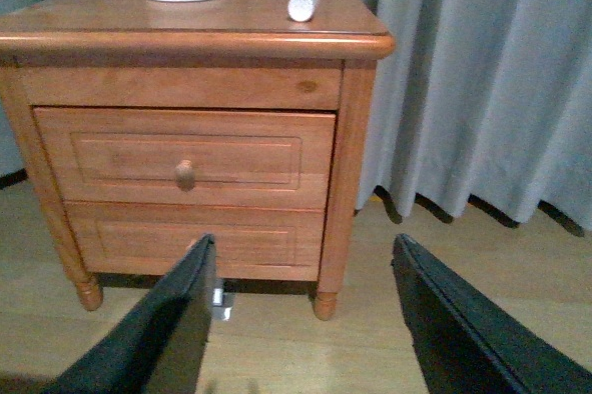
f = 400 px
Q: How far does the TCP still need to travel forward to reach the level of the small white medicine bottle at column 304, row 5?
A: 0.407 m from the fingertips.
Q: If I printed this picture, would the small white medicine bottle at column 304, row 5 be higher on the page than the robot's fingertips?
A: Yep.
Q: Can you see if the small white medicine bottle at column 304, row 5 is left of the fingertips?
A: nope
